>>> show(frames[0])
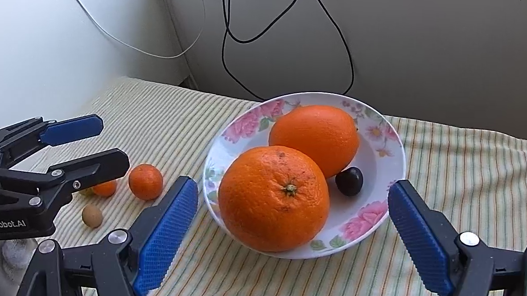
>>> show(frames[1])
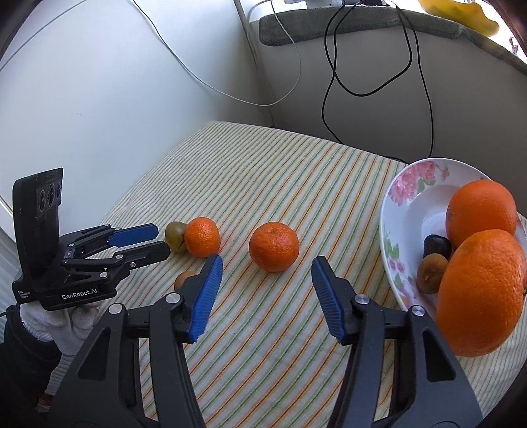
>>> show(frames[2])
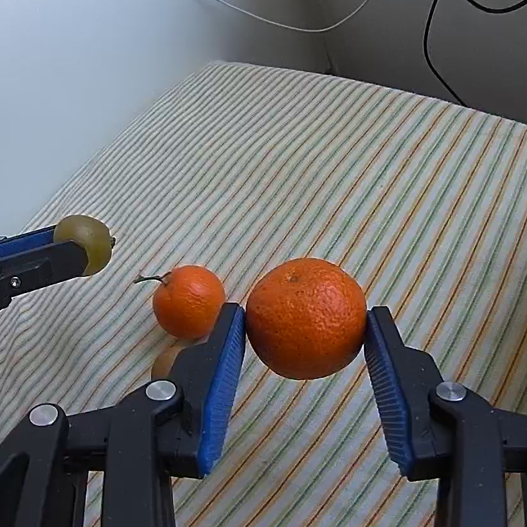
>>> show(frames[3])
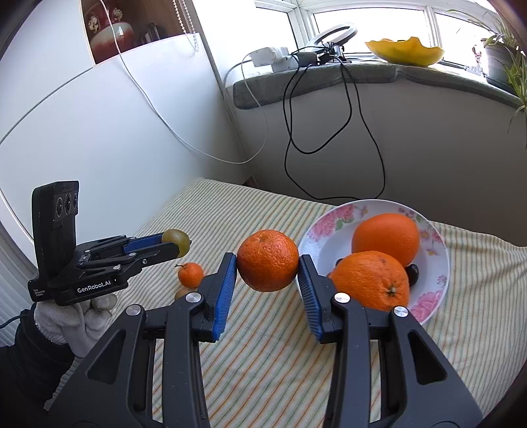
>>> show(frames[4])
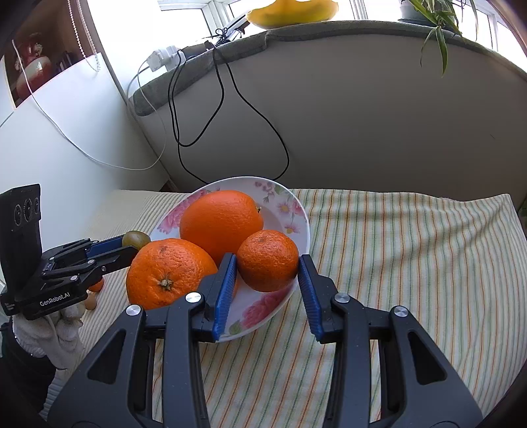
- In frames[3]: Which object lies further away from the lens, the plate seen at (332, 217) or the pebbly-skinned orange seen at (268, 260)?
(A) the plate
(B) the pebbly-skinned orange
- A
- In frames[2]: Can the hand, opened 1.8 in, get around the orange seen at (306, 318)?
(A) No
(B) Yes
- B
